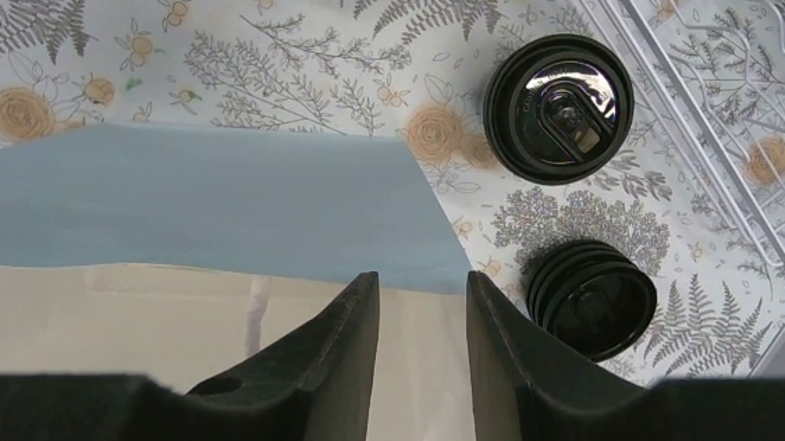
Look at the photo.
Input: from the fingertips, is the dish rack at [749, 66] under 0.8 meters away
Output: yep
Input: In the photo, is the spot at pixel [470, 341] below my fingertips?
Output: yep
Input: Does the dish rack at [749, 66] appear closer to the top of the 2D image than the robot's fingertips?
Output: yep
